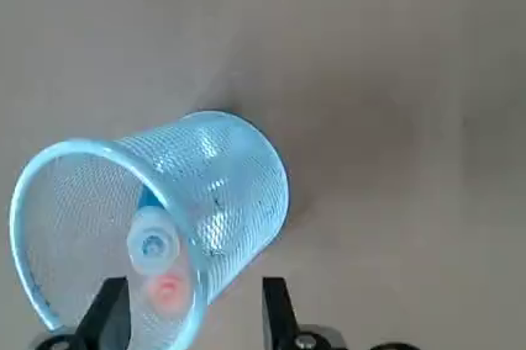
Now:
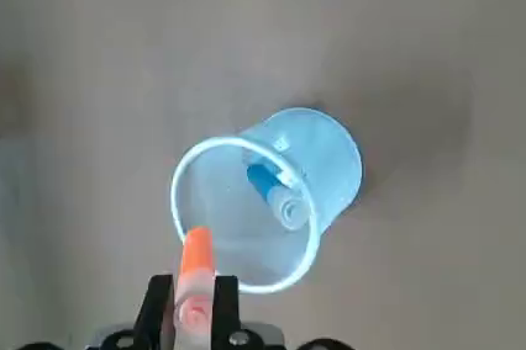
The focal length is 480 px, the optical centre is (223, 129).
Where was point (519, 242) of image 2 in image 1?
[459, 312]
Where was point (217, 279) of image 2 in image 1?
on the gripper
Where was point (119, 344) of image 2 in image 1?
on the gripper
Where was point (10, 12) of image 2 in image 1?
out of view
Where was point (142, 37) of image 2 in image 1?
[6, 56]
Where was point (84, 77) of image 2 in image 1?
out of view
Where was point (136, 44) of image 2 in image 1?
[0, 65]
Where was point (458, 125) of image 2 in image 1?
[376, 159]
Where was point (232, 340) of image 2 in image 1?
on the gripper
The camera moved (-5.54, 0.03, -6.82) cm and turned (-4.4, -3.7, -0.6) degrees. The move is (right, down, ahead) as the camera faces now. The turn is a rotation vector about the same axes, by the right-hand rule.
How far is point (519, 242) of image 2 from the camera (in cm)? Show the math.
Same point in image 1: (459, 312)
Lens distortion: small
With the camera's turn undone = (459, 312) rotated by (4.4, 3.7, 0.6) degrees = (490, 279)
Parallax in y = 279 - 242 = 37 px
Pixels from centre = 279 - 129 = 150 px
Depth = (focal length * move down - pixels from centre * move ahead) / parallax = (480 * 0.03 - 150 * (-6.82)) / 37 = (14.4 - (-1023)) / 37 = 1037.4 / 37 = 28.0 cm
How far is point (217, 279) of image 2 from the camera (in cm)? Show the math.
Same point in image 1: it moves with the camera, so can't triangulate
Depth ~ 14.6 cm
